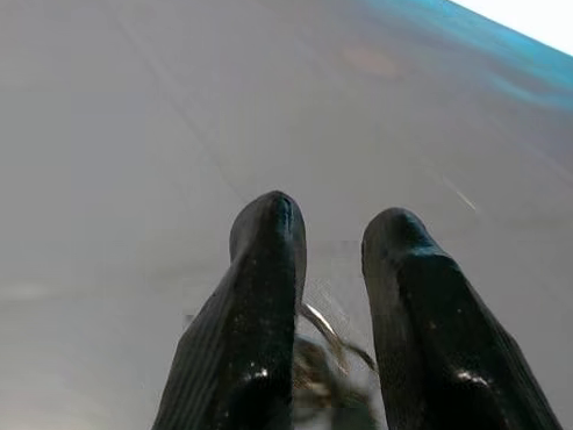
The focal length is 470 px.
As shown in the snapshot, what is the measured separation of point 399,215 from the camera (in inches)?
3.79

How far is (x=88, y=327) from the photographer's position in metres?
0.122

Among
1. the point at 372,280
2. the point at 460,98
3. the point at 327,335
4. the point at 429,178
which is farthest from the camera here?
the point at 460,98

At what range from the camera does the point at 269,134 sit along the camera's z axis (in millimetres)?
225

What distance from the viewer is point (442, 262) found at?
7.4 cm

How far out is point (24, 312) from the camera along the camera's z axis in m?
0.120

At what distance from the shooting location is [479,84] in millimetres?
402

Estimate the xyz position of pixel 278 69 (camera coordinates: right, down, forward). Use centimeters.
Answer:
(-0.5, -8.9, 28.6)

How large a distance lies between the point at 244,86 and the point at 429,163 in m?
0.109

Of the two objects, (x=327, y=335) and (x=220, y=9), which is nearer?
(x=327, y=335)

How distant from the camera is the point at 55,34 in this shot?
235mm

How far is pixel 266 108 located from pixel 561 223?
17.5cm

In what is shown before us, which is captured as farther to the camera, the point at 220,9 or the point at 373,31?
the point at 373,31

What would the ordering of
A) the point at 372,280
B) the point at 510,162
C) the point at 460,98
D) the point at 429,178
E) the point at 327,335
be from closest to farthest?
the point at 372,280, the point at 327,335, the point at 429,178, the point at 510,162, the point at 460,98

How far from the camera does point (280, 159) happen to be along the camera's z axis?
21.2cm

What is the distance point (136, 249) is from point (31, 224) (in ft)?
0.103

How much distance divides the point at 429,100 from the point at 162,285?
0.848 ft

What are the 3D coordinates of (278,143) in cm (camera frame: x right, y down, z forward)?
(-0.4, -3.4, 22.2)

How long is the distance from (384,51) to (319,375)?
1.021 feet

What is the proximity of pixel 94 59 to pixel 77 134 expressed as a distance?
0.212ft

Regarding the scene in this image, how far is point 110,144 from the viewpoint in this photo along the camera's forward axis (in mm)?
183

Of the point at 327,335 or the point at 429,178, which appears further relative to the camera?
the point at 429,178

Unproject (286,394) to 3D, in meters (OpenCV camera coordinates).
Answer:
(0.000, 0.023, 0.061)
